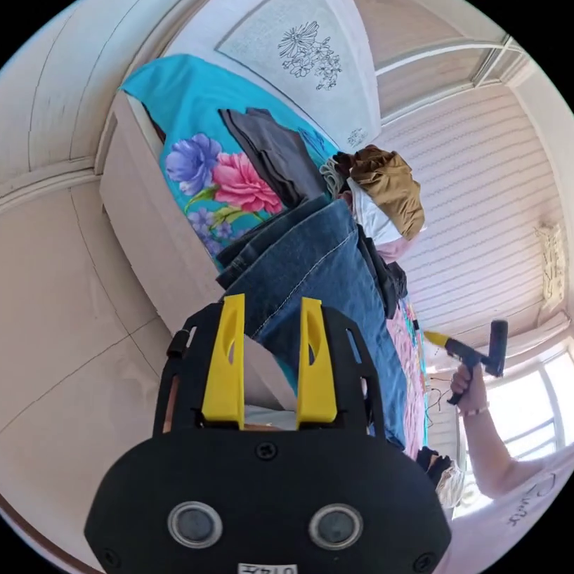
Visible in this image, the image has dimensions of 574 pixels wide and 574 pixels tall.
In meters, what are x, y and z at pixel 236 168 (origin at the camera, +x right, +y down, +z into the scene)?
(-0.088, -0.214, 0.314)

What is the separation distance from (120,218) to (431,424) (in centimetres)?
304.9

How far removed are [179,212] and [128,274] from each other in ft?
1.762

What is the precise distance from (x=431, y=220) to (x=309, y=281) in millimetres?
2308

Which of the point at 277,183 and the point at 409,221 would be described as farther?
the point at 409,221

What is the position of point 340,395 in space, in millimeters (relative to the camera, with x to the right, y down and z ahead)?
(21, 40, 66)

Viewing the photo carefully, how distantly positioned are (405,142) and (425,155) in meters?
0.259

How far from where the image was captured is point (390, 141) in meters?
1.666

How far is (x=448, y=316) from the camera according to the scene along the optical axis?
202.7cm

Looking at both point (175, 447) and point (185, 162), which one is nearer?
point (175, 447)

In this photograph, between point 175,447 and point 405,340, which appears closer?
point 175,447

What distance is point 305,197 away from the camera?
39.0cm

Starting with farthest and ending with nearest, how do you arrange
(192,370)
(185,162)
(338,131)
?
(338,131) > (185,162) > (192,370)

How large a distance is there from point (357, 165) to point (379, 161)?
0.072 metres

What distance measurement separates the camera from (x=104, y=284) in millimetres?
527

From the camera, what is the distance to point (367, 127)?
4.404ft

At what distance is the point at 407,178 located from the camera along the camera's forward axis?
534mm

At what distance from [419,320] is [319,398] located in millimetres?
2811

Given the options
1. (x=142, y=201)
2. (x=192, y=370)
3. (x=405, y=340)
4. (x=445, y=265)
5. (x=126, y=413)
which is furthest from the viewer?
(x=445, y=265)

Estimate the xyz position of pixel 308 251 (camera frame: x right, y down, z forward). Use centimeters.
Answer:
(3.1, -5.2, 29.0)

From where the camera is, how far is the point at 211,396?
0.062 metres

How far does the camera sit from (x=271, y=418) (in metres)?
0.383

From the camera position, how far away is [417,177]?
1.695 m
